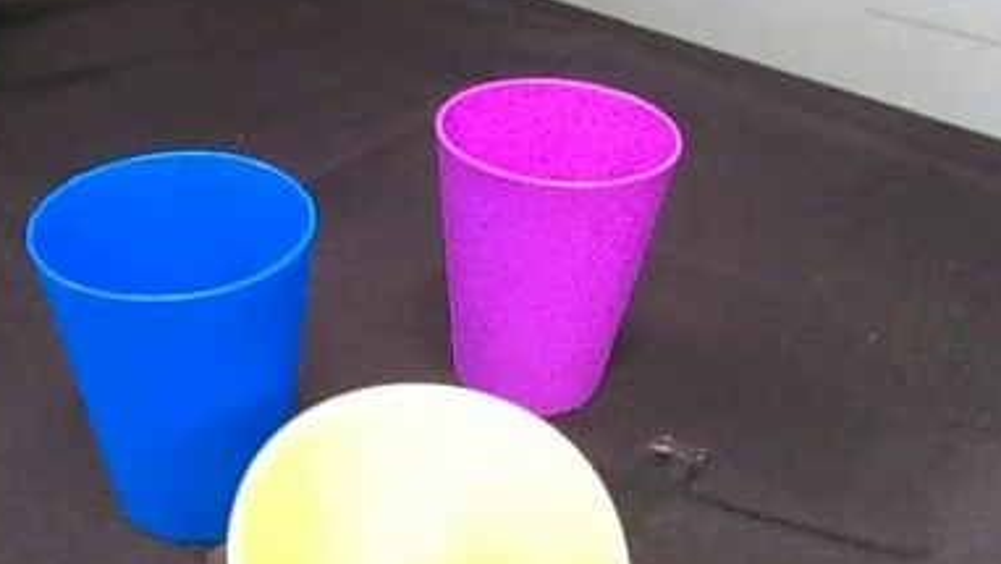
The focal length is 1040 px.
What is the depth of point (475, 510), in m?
0.174
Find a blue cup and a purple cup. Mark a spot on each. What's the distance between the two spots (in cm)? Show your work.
Blue cup: pixel (169, 253), depth ≈ 26.4 cm
Purple cup: pixel (541, 253), depth ≈ 25.6 cm
Offset across the image ≈ 9.3 cm
Depth offset = 26.4 - 25.6 = 0.8 cm
Straight-line distance = √(offset across the image² + depth offset²) = √(9.3² + 0.8²) = 9.3 cm
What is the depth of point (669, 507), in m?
0.267
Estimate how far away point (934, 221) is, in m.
0.388
